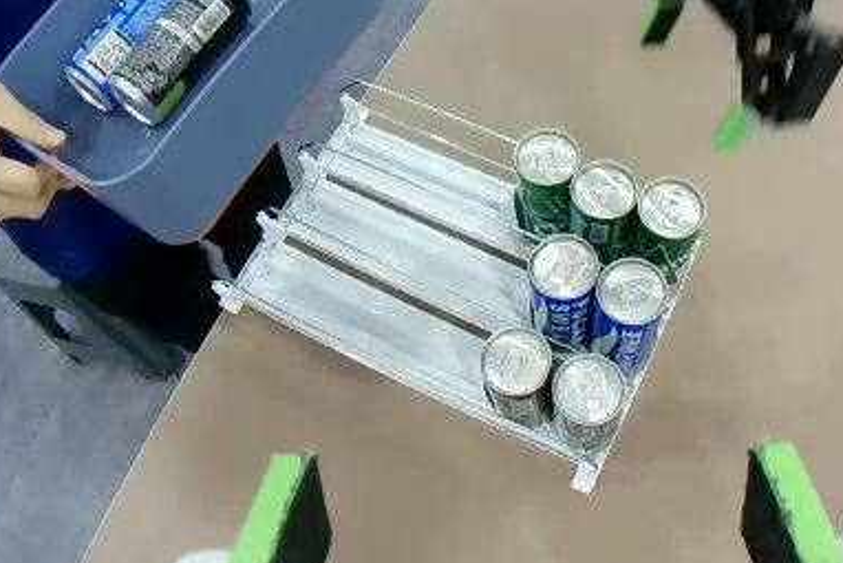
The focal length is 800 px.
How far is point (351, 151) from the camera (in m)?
0.782
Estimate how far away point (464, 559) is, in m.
0.607
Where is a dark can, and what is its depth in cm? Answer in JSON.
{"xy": [164, 67], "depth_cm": 51.3}
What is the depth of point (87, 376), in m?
1.589
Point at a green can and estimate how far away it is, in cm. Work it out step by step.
Pixel: (605, 188)
Endpoints: (573, 211), (634, 214)
Size in pixels = √((634 - 573)² + (214 - 211)²) = 61 px
Physical size ≈ 4.6 cm
Depth = focal length × physical size / size in pixels = 800 × 4.6 / 61 = 60.3 cm
